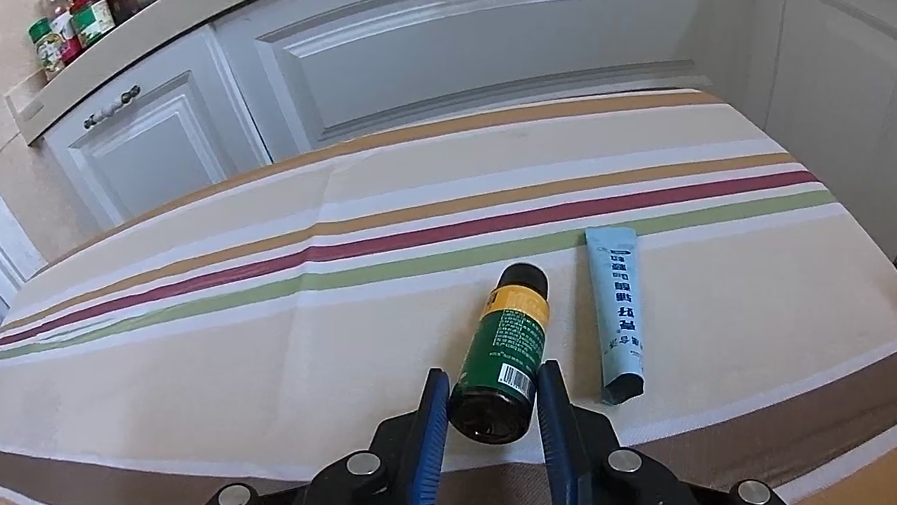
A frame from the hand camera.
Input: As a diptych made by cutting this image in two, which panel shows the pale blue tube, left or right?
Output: right
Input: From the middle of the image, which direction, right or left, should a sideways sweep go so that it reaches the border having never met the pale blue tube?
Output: left
